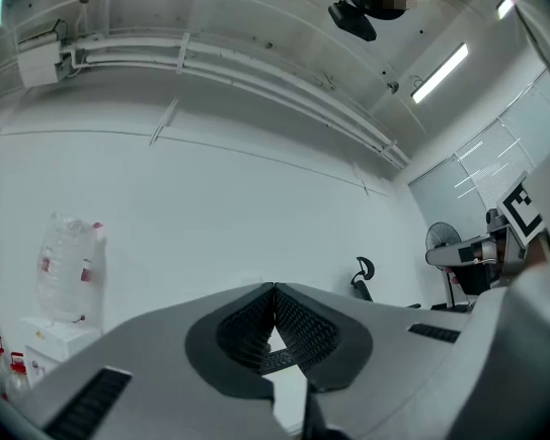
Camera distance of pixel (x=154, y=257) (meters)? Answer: About 0.70 m
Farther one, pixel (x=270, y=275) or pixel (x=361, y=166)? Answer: Pixel (x=361, y=166)
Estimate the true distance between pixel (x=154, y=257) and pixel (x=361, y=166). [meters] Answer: About 2.93 m
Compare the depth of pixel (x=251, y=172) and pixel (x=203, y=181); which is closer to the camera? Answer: Pixel (x=203, y=181)
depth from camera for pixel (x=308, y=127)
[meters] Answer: About 2.05 m
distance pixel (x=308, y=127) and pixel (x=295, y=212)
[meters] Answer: About 1.62 m
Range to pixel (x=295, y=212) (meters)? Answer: About 1.23 m
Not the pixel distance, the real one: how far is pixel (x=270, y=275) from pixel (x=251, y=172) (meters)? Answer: About 0.81 m
